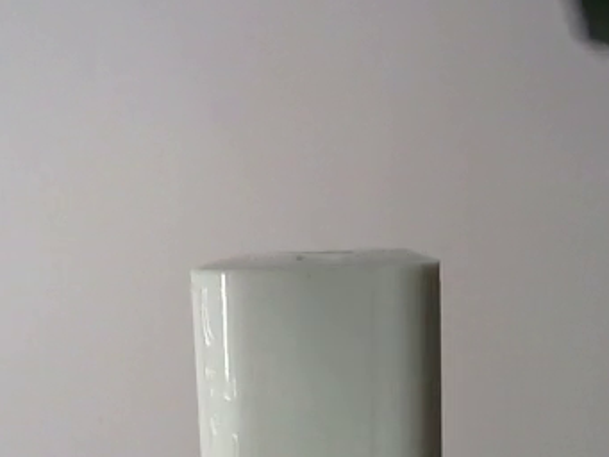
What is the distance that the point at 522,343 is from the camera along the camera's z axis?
581 millimetres

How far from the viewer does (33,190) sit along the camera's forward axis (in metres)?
0.605

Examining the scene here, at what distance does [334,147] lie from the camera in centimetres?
60.9

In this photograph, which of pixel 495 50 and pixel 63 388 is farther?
pixel 495 50

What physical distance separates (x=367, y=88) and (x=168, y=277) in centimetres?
23.5

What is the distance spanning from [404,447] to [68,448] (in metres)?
0.563

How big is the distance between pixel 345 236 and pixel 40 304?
263mm

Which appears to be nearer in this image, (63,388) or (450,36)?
(63,388)

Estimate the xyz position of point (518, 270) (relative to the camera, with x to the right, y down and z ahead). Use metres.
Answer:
(0.183, 0.036, 0.592)

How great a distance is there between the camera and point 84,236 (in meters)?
0.599

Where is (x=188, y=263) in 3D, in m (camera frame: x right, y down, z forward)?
(-0.097, 0.030, 0.590)

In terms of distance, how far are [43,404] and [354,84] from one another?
1.242 ft

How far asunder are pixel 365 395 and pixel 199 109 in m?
0.557

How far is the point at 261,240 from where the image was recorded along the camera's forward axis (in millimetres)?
593

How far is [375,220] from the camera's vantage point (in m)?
0.598

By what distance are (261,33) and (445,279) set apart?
26.5cm

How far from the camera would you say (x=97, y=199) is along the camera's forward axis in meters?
0.603

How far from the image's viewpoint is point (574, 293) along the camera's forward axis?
58.9cm

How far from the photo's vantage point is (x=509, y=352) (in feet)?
1.902

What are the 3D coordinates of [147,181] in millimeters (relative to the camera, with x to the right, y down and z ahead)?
(-132, -39, 604)
